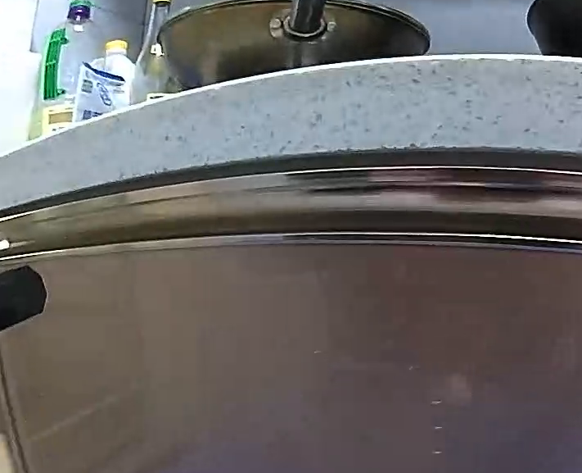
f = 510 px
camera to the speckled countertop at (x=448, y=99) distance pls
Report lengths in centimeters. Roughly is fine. The depth is 20 centimeters.
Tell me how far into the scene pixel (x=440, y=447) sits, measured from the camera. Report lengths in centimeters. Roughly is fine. The depth is 22 centimeters.
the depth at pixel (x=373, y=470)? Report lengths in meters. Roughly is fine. I'd estimate 0.23 meters.
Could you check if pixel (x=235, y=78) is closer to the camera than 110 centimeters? Yes
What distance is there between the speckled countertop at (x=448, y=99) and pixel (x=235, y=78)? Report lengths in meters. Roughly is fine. Looks like 0.39 meters.
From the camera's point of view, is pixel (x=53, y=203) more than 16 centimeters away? Yes
